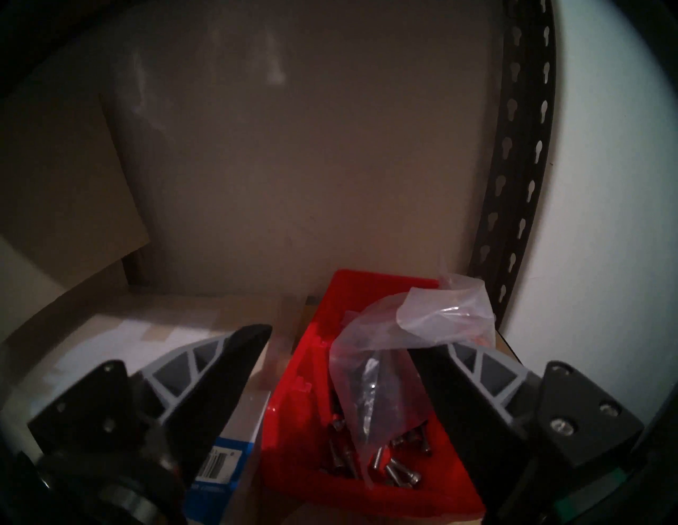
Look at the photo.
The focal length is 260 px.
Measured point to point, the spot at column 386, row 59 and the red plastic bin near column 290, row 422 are 0.30 m apart.
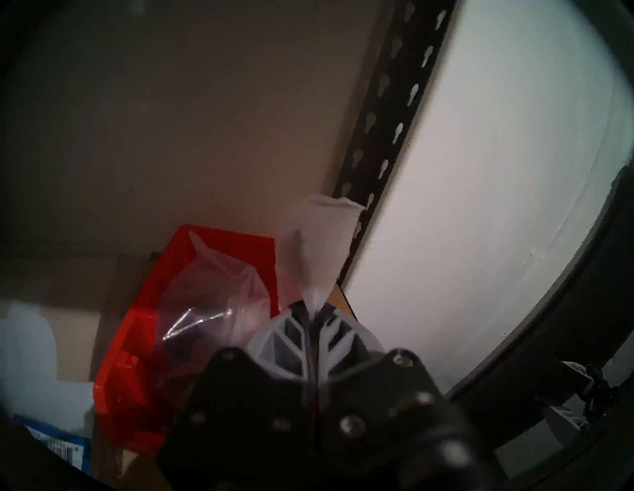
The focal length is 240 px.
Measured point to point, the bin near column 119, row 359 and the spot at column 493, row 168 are 0.48 m apart.
